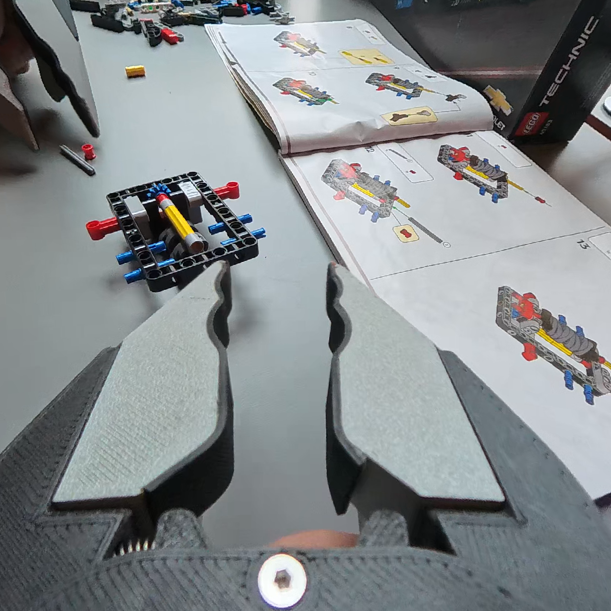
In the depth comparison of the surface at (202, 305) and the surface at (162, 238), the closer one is the surface at (202, 305).
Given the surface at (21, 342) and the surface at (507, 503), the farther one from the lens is the surface at (21, 342).
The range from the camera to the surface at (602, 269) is 0.261 m.
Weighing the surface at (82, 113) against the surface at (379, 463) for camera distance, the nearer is the surface at (379, 463).
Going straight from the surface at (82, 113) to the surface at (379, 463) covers 0.314 m.
